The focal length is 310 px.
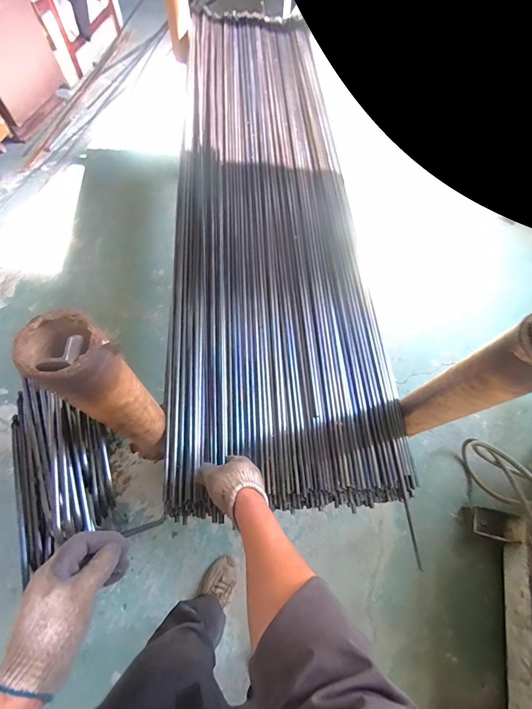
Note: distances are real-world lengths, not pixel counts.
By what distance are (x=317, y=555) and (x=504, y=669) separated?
66.8cm

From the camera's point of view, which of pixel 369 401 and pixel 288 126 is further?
pixel 288 126

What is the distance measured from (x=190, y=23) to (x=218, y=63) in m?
0.296

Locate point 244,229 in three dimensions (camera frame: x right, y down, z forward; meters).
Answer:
(-0.061, -0.359, 0.903)

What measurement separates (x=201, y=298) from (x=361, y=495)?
587 mm

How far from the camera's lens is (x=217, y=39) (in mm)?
1341

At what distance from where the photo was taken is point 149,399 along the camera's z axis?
0.536m

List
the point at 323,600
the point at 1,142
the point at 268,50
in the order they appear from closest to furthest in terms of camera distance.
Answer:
1. the point at 323,600
2. the point at 268,50
3. the point at 1,142

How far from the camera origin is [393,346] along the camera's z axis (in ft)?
5.307

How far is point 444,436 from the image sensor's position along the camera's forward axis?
1.409 m

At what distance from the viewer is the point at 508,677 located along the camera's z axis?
1.012 metres

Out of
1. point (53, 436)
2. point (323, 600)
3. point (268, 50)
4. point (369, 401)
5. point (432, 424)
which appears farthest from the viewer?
point (268, 50)

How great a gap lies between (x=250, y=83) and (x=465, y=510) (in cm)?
189.6

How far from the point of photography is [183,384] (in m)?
0.689

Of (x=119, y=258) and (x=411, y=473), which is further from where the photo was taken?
(x=119, y=258)

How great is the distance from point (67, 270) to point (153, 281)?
16.28 inches

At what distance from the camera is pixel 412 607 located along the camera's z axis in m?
1.116

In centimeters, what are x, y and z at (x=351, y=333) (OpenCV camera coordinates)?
(21.8, -5.3, 80.1)

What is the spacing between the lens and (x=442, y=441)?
1.407 metres

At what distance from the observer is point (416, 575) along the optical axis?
1.145m

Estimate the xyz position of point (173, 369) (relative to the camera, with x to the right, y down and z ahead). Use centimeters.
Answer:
(-21.0, 3.4, 71.3)

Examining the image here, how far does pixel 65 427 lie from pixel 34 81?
99.27 inches
